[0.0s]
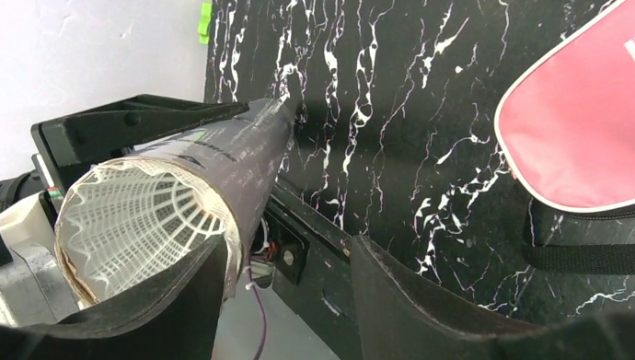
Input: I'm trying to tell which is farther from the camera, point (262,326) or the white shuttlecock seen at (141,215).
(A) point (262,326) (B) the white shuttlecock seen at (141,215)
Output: A
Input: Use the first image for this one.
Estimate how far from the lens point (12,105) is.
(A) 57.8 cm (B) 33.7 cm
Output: A
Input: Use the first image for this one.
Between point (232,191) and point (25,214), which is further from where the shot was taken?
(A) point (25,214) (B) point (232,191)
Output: A
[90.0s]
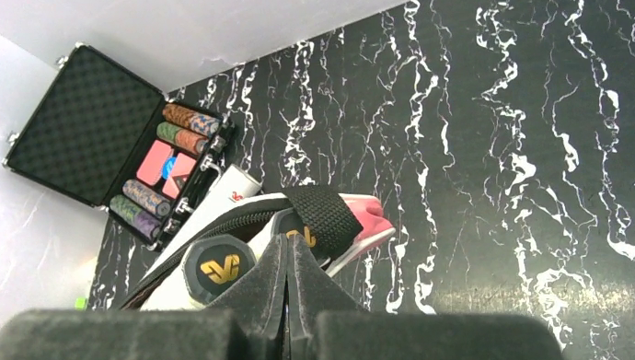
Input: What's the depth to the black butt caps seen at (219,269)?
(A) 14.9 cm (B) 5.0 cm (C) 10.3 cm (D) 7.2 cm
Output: A
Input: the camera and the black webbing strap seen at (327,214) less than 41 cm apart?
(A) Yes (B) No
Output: A
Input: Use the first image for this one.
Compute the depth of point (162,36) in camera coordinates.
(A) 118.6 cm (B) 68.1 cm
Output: B
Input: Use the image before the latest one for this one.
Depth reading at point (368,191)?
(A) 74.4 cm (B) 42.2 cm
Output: B
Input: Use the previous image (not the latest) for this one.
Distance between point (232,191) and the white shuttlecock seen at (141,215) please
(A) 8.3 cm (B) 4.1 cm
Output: B
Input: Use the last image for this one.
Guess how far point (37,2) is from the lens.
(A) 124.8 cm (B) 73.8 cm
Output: B
